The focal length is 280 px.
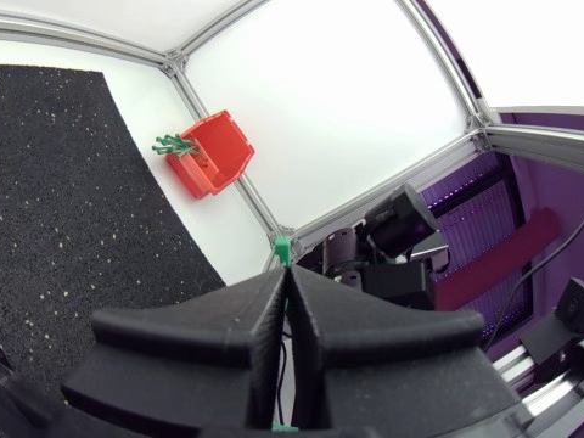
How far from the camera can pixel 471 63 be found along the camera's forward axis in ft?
1.839

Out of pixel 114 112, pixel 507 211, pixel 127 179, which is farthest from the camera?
pixel 507 211

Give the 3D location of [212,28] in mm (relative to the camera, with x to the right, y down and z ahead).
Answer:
(-246, -584, 678)

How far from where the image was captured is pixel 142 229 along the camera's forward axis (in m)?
0.389

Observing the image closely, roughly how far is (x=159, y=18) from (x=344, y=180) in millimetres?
717

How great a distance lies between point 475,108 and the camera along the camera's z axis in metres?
0.662

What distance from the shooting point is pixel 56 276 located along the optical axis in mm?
219

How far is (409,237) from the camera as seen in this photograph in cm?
23.5

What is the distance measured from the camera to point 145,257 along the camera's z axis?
368mm

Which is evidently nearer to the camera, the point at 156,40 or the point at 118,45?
the point at 118,45

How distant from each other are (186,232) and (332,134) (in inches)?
20.23

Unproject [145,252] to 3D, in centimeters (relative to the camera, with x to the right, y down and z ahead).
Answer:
(-21.9, 5.4, 37.2)

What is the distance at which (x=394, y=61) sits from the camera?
68.2 cm

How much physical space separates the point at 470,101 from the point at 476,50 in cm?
18.5

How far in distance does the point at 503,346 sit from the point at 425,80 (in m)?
4.098

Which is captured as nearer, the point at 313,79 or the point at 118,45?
the point at 118,45

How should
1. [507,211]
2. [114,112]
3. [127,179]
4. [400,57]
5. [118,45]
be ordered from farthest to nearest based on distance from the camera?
[507,211], [400,57], [118,45], [114,112], [127,179]

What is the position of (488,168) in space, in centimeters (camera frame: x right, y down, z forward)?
(200.4, -47.1, 225.8)

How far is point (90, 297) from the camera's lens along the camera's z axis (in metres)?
0.251

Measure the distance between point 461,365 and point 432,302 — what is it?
197 mm

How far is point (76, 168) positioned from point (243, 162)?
1.298 feet

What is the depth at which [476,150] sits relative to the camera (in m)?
0.697

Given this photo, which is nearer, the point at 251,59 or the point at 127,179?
the point at 127,179
